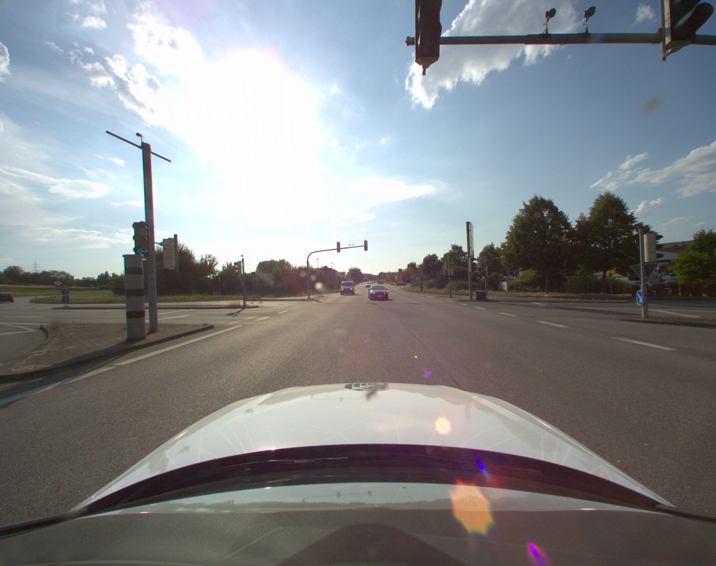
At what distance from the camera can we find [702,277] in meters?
26.4

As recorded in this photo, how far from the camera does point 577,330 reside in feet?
26.7

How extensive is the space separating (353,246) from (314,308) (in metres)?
13.9

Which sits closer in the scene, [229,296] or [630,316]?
[630,316]

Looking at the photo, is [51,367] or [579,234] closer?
[51,367]

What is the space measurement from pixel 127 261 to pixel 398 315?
10.2m

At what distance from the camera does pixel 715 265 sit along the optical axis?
83.4 feet

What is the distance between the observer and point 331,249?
101ft

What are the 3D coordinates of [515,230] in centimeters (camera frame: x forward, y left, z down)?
(2645, -1501, -495)

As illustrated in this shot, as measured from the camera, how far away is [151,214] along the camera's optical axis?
29.4ft

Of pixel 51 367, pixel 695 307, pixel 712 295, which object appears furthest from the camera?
pixel 712 295

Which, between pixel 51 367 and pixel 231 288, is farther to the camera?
pixel 231 288

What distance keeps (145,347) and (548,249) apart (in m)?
28.9

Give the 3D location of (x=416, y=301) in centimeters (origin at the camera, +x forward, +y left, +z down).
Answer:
(2263, -452, 167)

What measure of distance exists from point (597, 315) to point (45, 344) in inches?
798

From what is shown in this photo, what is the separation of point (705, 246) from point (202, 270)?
208ft

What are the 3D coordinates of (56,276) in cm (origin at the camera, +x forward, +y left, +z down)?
(3929, 4499, -71)

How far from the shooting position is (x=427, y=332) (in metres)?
8.41

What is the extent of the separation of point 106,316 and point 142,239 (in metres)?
12.2

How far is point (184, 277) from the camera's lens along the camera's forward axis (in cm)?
4359

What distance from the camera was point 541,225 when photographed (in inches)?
1097

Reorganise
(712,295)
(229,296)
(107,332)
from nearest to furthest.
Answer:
(107,332) → (712,295) → (229,296)

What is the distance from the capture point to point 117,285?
57261 millimetres
